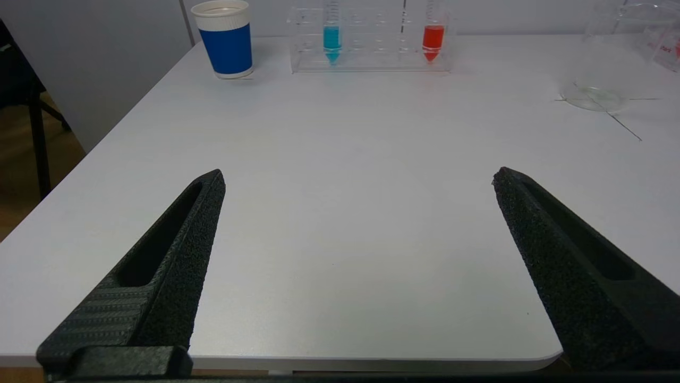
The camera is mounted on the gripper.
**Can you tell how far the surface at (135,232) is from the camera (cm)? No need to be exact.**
29 centimeters

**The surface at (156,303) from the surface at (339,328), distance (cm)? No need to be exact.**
17 centimeters

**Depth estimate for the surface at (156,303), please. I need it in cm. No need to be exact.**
7 centimeters

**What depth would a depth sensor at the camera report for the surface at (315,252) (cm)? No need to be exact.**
27 centimeters

